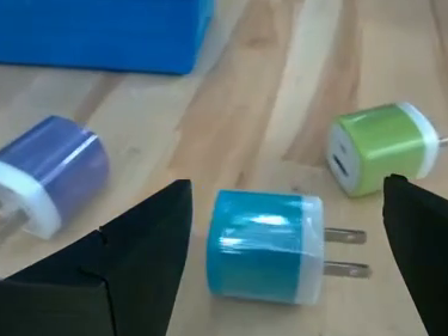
Counting pixel rows from the top of the image, which of the teal plug block at (x=262, y=246) or the purple block at (x=41, y=179) has the lower row index?
Options: the purple block | the teal plug block
the purple block
Scanning the image column by column from left to right, which do you reach first, the green block at (x=381, y=148) or the purple block at (x=41, y=179)?
Options: the purple block | the green block
the purple block
Laying a cloth over one half of the frame, left or right, which half leaves the green block at (x=381, y=148) covered?
Options: right | left
right
